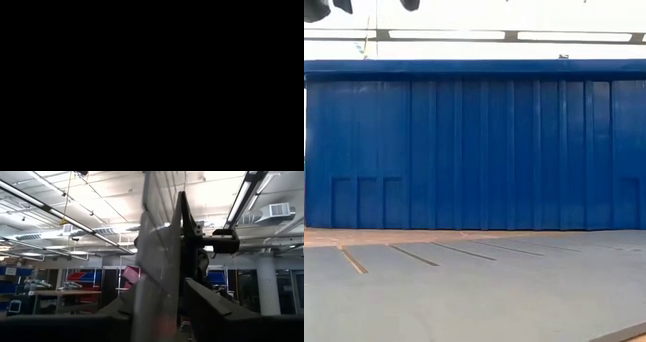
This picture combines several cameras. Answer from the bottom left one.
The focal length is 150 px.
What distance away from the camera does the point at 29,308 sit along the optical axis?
2.78 meters

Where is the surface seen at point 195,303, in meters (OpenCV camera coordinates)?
(0.024, 0.026, 0.086)

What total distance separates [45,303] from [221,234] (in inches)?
139.97

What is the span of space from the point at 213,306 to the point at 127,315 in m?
0.04

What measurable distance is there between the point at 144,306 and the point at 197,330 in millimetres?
34

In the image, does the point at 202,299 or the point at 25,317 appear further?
the point at 202,299

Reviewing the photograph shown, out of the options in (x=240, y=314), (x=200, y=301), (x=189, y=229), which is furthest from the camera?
(x=189, y=229)

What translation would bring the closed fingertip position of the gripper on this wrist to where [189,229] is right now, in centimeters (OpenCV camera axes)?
(5.1, -6.8, 15.0)

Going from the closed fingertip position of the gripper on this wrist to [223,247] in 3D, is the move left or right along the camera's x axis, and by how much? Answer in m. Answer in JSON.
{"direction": "right", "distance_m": 0.112}

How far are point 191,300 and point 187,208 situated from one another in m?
0.20

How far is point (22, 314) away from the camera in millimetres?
2786

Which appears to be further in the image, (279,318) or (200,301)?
(200,301)

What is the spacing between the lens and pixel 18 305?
2.83 m

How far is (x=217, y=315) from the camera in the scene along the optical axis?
0.06 m

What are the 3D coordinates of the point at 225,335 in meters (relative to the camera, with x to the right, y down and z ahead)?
(0.028, 0.030, 0.059)

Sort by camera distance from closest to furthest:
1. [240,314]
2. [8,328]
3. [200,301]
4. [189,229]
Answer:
[8,328] < [240,314] < [200,301] < [189,229]

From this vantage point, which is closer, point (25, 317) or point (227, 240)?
point (25, 317)

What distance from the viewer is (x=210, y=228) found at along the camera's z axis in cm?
372.8

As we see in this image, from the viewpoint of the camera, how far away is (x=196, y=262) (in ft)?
0.91

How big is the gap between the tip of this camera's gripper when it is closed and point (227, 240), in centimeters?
19.8

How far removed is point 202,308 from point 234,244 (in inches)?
8.55

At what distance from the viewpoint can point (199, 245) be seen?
0.27 meters

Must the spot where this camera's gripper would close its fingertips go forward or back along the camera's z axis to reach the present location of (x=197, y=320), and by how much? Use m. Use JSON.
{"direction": "back", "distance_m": 0.025}

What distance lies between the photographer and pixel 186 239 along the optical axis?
265 mm

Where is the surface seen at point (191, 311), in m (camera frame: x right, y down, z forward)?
(0.023, 0.032, 0.092)

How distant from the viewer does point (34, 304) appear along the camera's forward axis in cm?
278.4
